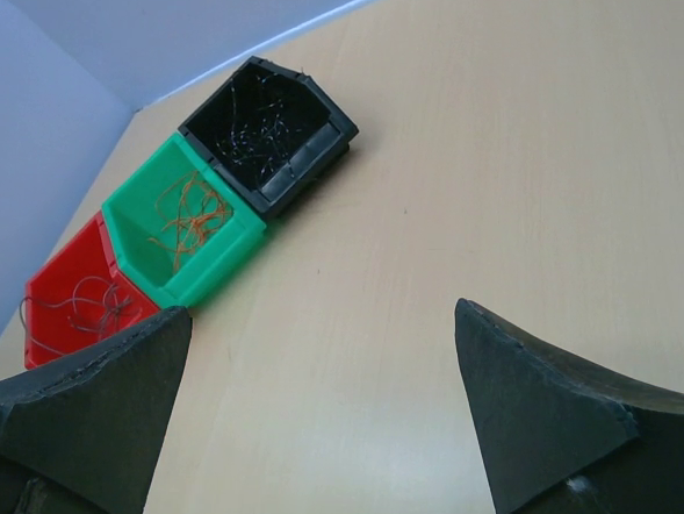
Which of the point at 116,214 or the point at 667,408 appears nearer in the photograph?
the point at 667,408

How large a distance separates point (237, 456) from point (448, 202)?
0.781 ft

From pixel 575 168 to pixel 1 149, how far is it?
2.717 ft

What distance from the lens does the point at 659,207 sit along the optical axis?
25.8cm

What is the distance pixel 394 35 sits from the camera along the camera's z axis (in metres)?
0.519

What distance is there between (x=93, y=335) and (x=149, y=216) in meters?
0.142

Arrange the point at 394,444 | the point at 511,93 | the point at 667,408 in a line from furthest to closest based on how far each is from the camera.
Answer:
the point at 511,93 → the point at 394,444 → the point at 667,408

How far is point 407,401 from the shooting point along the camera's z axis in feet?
0.907

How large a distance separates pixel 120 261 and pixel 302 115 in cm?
23.1

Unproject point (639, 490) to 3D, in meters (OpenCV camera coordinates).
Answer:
(0.039, 0.031, 0.061)

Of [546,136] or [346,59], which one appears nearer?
[546,136]

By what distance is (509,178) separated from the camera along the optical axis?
0.326 m

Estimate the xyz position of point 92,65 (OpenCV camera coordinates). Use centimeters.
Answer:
(-47.7, -36.5, 86.2)

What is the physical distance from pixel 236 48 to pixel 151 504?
0.685 metres

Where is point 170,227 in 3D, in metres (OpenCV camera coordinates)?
(-0.200, -0.034, 0.531)

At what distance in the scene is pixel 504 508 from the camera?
0.355 ft

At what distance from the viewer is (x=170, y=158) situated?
1.672 ft

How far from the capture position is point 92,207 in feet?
2.442

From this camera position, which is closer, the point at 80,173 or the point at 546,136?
the point at 546,136

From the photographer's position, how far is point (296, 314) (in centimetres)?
36.7

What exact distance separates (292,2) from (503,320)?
0.687 metres

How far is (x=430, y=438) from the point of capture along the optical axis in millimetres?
257

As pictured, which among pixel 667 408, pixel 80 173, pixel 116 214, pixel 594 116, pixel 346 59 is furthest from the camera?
pixel 80 173
